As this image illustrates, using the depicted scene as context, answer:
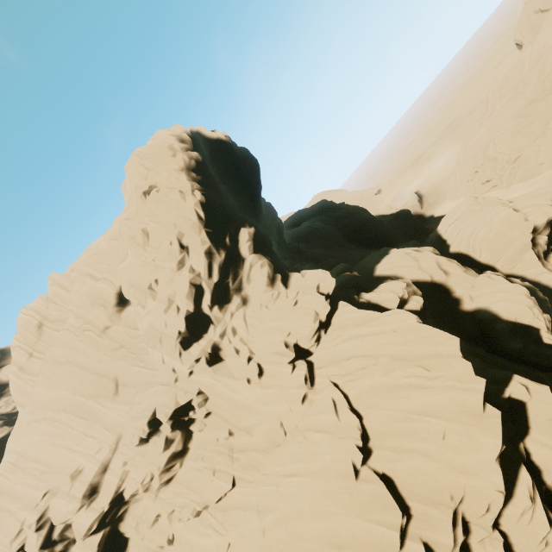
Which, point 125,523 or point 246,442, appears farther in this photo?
point 125,523

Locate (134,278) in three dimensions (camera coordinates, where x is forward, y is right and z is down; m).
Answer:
(20.42, -10.50, 0.16)

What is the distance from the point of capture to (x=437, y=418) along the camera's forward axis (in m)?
13.0

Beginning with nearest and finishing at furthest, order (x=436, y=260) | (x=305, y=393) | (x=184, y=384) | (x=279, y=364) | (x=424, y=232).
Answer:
1. (x=305, y=393)
2. (x=279, y=364)
3. (x=184, y=384)
4. (x=436, y=260)
5. (x=424, y=232)

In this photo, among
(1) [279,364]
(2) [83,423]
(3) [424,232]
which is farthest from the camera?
(3) [424,232]

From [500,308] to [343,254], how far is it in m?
17.6

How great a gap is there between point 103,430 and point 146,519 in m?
7.28

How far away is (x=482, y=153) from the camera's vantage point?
50.5 meters

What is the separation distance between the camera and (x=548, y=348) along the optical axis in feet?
63.1

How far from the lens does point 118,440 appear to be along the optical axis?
2170 centimetres

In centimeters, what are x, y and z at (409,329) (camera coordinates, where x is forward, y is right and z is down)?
(1580, 763, 309)

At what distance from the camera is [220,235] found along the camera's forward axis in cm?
2047

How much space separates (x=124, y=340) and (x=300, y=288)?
16.9 metres

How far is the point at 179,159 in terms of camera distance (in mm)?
21750

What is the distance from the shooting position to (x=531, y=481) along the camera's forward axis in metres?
12.1

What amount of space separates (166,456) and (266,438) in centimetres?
851

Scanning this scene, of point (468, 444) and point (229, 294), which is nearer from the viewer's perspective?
point (468, 444)

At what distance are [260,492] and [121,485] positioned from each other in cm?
1149

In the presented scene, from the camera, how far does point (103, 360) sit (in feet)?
83.5

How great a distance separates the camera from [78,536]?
19.8 metres

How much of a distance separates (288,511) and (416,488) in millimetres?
6869

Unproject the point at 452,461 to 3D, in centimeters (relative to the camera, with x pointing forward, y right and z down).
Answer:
(1216, 777, 815)

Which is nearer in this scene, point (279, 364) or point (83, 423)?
point (279, 364)
